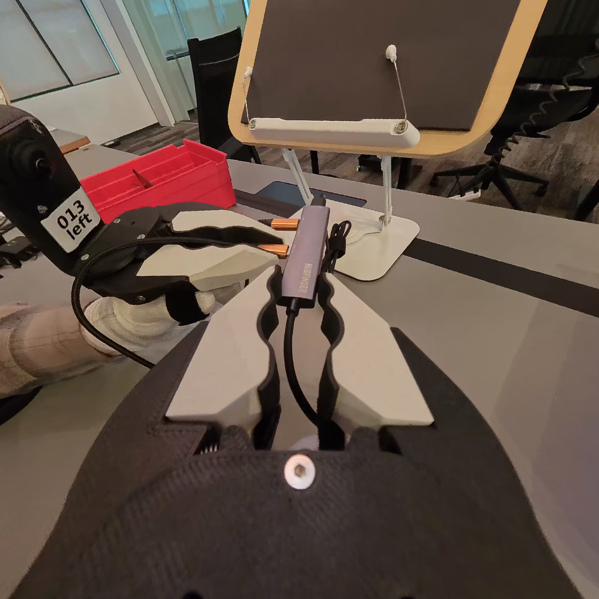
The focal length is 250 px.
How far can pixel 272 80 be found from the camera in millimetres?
328

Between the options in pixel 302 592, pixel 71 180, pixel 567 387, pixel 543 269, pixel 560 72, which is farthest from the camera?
pixel 560 72

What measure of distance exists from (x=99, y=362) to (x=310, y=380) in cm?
22.2

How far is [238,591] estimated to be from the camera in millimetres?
37

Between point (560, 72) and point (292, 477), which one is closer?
point (292, 477)

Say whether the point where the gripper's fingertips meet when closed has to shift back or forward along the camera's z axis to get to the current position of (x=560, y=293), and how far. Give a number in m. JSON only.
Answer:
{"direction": "forward", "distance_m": 0.146}

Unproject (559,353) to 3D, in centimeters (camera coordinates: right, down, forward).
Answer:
(26.3, 5.4, 25.4)

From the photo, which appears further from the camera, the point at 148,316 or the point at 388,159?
the point at 388,159

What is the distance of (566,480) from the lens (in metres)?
0.192

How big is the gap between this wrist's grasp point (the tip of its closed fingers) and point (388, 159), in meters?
0.240

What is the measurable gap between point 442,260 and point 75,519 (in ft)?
1.355

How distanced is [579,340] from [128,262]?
42.1cm

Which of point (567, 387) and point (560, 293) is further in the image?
point (560, 293)

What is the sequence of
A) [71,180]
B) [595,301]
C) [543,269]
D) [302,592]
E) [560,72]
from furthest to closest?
[560,72], [543,269], [595,301], [71,180], [302,592]

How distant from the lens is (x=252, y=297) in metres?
0.108

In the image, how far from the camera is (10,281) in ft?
1.640

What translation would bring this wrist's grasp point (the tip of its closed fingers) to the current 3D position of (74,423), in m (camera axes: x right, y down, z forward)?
(-0.254, 0.155, 0.132)

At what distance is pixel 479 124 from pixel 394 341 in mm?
258

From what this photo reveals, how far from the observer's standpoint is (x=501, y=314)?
0.292 metres

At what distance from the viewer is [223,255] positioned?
6.20 inches

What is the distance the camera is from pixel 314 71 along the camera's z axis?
300mm

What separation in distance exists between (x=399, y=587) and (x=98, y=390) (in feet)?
1.247

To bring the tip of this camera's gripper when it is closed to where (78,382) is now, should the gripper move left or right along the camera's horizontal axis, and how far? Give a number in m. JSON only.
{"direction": "left", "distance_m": 0.278}

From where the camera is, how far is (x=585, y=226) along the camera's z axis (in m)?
0.362

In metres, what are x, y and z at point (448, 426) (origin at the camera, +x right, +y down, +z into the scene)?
(0.037, 0.031, 0.062)

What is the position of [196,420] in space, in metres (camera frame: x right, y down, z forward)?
(-0.026, 0.030, 0.063)

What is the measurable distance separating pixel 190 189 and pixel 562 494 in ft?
2.040
